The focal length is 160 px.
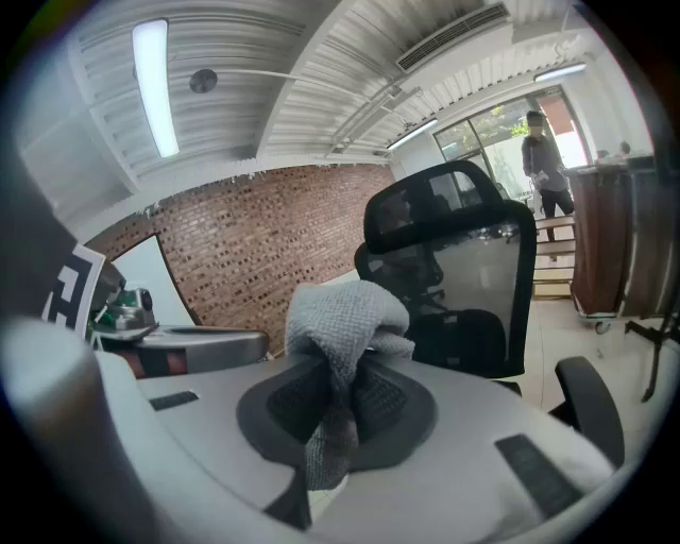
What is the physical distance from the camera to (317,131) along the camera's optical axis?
2066mm

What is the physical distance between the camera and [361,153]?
3123mm

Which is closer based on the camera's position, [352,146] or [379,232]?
[379,232]

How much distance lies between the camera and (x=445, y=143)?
2694mm

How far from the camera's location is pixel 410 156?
10.898ft

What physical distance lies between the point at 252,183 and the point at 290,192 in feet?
1.778

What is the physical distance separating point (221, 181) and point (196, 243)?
840 mm

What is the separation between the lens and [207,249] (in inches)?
57.52

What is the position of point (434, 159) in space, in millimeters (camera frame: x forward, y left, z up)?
(3013, -2204, 2577)

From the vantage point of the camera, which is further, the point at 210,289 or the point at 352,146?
the point at 352,146

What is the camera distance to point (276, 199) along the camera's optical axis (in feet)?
6.497

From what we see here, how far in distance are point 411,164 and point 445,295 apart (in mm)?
4333

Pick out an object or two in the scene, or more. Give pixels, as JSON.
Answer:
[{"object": "strip light", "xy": [151, 84]}, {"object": "grey cloth", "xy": [345, 313]}]

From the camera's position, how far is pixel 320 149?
2470 mm

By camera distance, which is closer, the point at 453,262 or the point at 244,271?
the point at 453,262

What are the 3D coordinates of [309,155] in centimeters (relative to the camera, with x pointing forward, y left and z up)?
(234.7, 52.5, 192.3)

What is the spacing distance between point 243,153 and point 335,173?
155.1 cm

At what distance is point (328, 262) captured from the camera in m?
2.388
